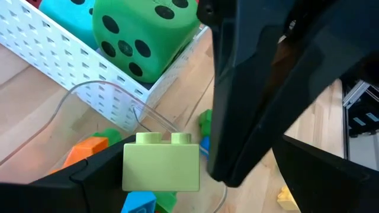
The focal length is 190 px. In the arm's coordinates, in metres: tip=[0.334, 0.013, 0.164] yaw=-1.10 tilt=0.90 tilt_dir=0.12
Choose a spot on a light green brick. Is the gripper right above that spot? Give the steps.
Light green brick: pixel (161, 168)
Where the gripper would land: (208, 141)
Offset right in the picture ≈ -0.030 m
Offset up in the picture ≈ -0.019 m
Picture right, in the arm's axes = (cos(yaw), sin(yaw)) = (cos(-1.10), sin(-1.10)) = (0.454, -0.891)
Picture up, in the arm's axes = (-sin(yaw), cos(yaw)) = (0.891, 0.454)
Move = offset right × picture right + offset up × picture up = -0.030 × (0.454, -0.891) + (-0.019) × (0.891, 0.454) = (-0.031, 0.018) m
Goal = tip + move = (0.334, 0.013) + (-0.031, 0.018) = (0.303, 0.031) m
Distance to move = √((-0.031)² + 0.018²) = 0.036 m
Lined up (within 0.02 m)? 0.036 ≥ 0.02, so no
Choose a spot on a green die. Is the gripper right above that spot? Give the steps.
Green die: pixel (142, 35)
Where the gripper would land: (208, 141)
Offset right in the picture ≈ -0.044 m
Offset up in the picture ≈ 0.092 m
Picture right, in the arm's axes = (cos(yaw), sin(yaw)) = (cos(-1.10), sin(-1.10)) = (0.454, -0.891)
Picture up, in the arm's axes = (-sin(yaw), cos(yaw)) = (0.891, 0.454)
Move = offset right × picture right + offset up × picture up = -0.044 × (0.454, -0.891) + 0.092 × (0.891, 0.454) = (0.062, 0.081) m
Goal = tip + move = (0.334, 0.013) + (0.062, 0.081) = (0.396, 0.094) m
Distance to move = √(0.062² + 0.081²) = 0.102 m
Lined up (within 0.02 m)? 0.102 ≥ 0.02, so no
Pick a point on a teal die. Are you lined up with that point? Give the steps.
Teal die: pixel (65, 12)
Where the gripper would land: (208, 141)
Offset right in the picture ≈ -0.128 m
Offset up in the picture ≈ 0.165 m
Picture right, in the arm's axes = (cos(yaw), sin(yaw)) = (cos(-1.10), sin(-1.10)) = (0.454, -0.891)
Picture up, in the arm's axes = (-sin(yaw), cos(yaw)) = (0.891, 0.454)
Move = offset right × picture right + offset up × picture up = -0.128 × (0.454, -0.891) + 0.165 × (0.891, 0.454) = (0.089, 0.189) m
Goal = tip + move = (0.334, 0.013) + (0.089, 0.189) = (0.423, 0.202) m
Distance to move = √(0.089² + 0.189²) = 0.209 m
Lined up (within 0.02 m)? 0.209 ≥ 0.02, so no
